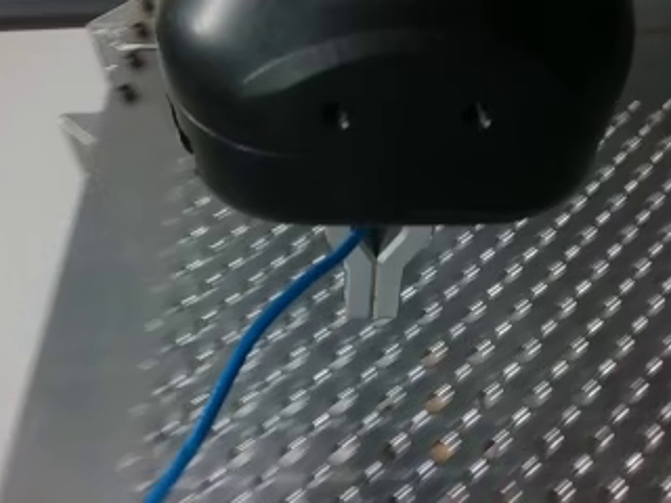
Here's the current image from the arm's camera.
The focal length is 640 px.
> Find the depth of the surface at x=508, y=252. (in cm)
Maybe 30.7 cm.
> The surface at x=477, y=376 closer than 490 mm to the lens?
Yes.
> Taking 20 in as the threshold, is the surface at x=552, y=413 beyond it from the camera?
No.
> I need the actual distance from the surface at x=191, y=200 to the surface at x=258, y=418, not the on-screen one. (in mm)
It's about 127 mm.
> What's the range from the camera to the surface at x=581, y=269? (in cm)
Approximately 30.1 cm.
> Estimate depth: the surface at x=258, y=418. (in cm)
25.6 cm, roughly.
